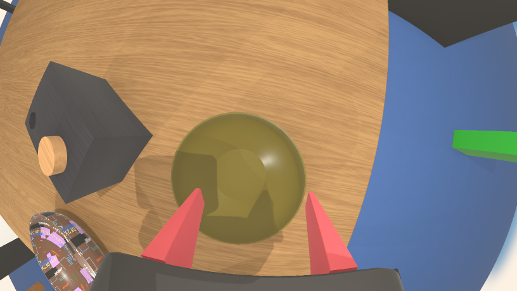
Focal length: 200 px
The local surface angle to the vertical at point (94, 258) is 10°.
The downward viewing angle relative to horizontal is 87°.
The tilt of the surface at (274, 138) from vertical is 41°.
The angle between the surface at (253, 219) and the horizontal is 43°.
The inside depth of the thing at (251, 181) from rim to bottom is 3 centimetres.
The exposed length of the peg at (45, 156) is 1 centimetre.
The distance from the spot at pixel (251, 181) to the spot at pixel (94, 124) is 12 centimetres.
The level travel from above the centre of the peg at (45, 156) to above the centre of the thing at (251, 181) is 12 centimetres.
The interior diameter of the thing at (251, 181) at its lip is 9 centimetres.
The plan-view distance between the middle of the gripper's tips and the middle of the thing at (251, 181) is 1 centimetre.
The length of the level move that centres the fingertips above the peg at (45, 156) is 13 centimetres.
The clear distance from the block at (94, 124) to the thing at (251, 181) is 4 centimetres.
